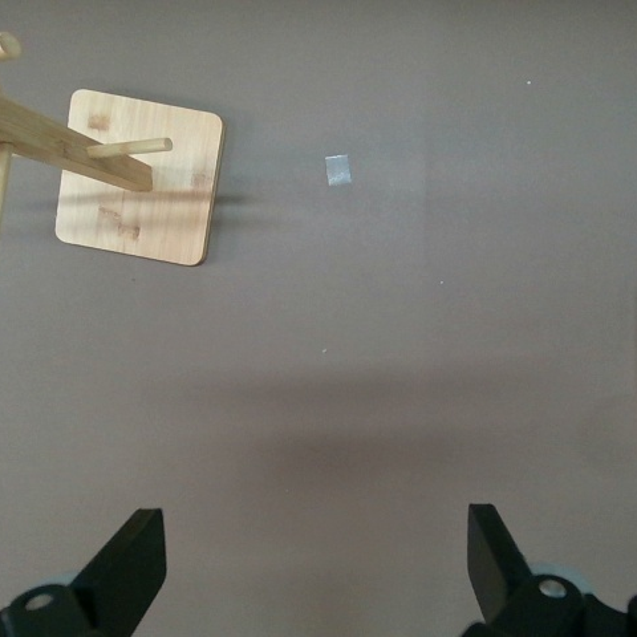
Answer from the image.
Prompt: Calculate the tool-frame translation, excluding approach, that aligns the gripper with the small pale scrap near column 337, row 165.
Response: left by 0.5 centimetres, then up by 19.5 centimetres

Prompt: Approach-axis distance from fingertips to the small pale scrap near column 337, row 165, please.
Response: 39.4 centimetres

